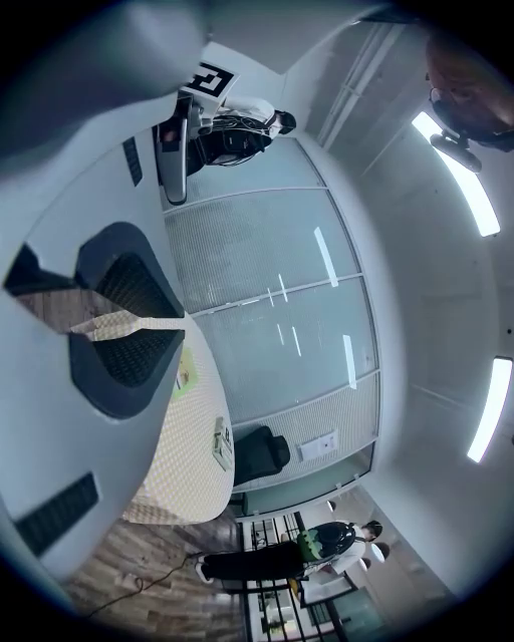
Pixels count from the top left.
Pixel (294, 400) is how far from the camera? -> 135 cm
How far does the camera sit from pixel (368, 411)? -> 145 cm
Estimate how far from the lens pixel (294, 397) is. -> 135 cm
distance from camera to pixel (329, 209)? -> 135 cm
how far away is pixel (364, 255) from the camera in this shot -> 139 cm
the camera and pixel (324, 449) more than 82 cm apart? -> Yes
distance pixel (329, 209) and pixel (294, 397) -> 201 cm
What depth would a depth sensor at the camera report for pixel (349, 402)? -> 141 cm
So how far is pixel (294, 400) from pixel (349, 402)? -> 68 cm
